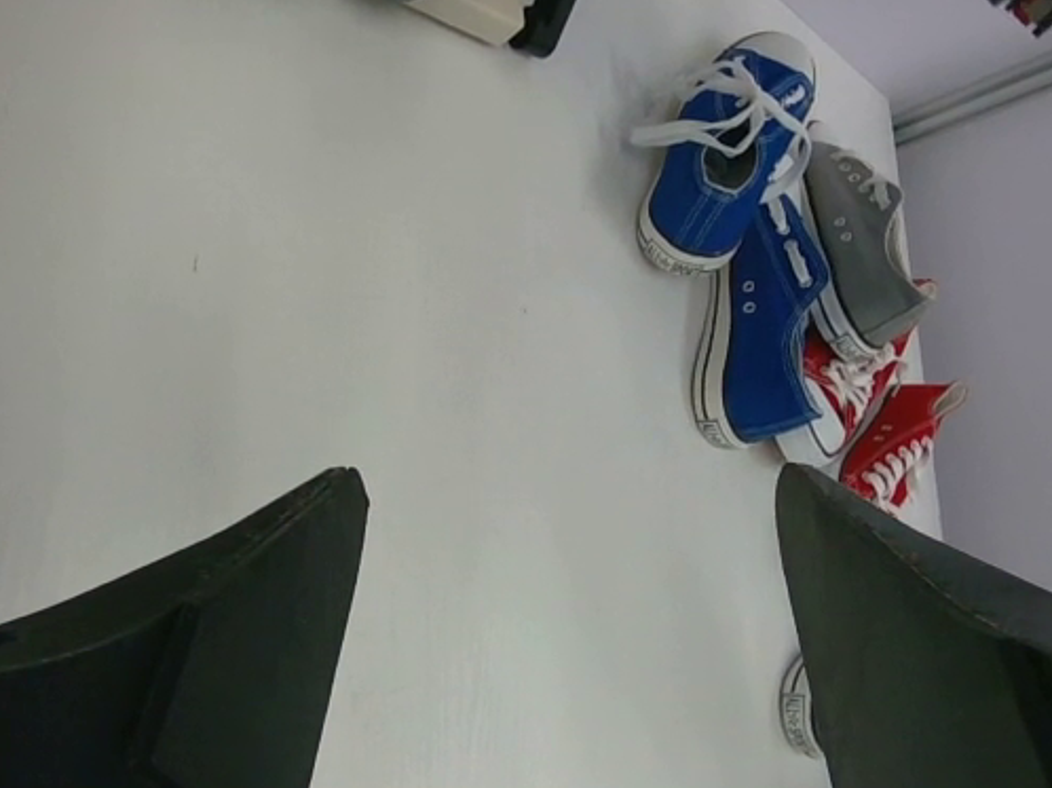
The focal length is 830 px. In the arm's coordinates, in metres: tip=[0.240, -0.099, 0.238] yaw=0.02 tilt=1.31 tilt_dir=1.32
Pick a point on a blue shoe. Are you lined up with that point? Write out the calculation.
Blue shoe: pixel (736, 138)
Going straight down, the gripper lands at: (141, 572)
Offset right in the image: about 0.290 m
Offset up in the image: about 0.287 m
Image right, in the arm's axes = (cos(yaw), sin(yaw)) = (cos(0.02), sin(0.02)) = (1.000, 0.020)
Image up, in the arm's axes = (-sin(yaw), cos(yaw)) = (-0.020, 1.000)
Move = offset right * image right + offset up * image up = 0.290 * (1.000, 0.020) + 0.287 * (-0.020, 1.000) = (0.284, 0.293) m
Goal = tip + move = (0.240, -0.099) + (0.284, 0.293) = (0.524, 0.194) m
Distance to move = sqrt(0.284^2 + 0.293^2) = 0.408 m
Lined up (within 0.02 m)? 0.408 >= 0.02, so no
